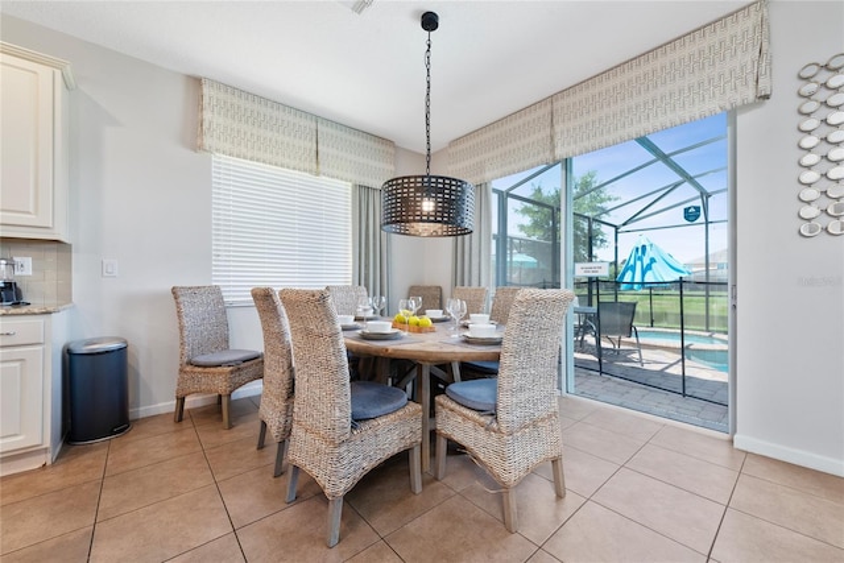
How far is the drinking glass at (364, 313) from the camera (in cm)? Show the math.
Opposite edges: (365, 297), (364, 329)
True size ~ 26.2 cm
Size in the image = sqrt((365 - 364)**2 + (329 - 297)**2) = 32 px
Focal length ~ 330 px
Depth = focal length * true size / size in the image = 330 * 26.2 / 32 = 270.2 cm
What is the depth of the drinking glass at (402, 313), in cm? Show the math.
Opposite edges: (404, 299), (405, 331)
True size ~ 22.9 cm
Size in the image = sqrt((405 - 404)**2 + (331 - 299)**2) = 32 px
Depth = focal length * true size / size in the image = 330 * 22.9 / 32 = 236.2 cm
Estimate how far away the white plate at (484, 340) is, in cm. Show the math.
Opposite edges: (462, 339), (502, 340)
True size ~ 21.5 cm
Size in the image = sqrt((502 - 462)**2 + (340 - 339)**2) = 40 px
Depth = focal length * true size / size in the image = 330 * 21.5 / 40 = 177.4 cm
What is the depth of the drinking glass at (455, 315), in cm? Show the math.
Opposite edges: (457, 298), (454, 338)
True size ~ 26.3 cm
Size in the image = sqrt((457 - 454)**2 + (338 - 298)**2) = 40 px
Depth = focal length * true size / size in the image = 330 * 26.3 / 40 = 217.0 cm
